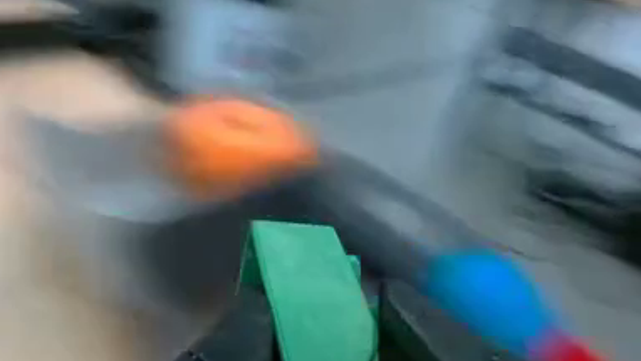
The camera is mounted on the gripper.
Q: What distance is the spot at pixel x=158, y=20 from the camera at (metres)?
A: 0.67 m
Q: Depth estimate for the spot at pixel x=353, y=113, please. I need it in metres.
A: 2.60 m
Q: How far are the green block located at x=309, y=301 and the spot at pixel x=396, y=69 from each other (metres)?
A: 3.20 m
